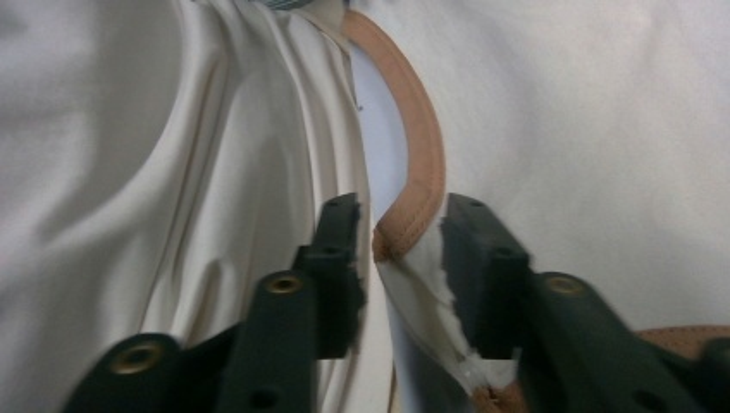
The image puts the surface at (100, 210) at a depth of 11.7 cm.
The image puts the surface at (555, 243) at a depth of 11.8 cm.
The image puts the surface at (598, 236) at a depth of 11.7 cm.
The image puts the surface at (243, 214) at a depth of 14.4 cm.
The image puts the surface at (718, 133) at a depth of 12.0 cm.
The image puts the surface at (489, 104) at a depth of 14.1 cm.
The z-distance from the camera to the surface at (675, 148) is 12.1 cm.
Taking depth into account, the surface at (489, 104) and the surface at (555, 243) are 5.7 cm apart.
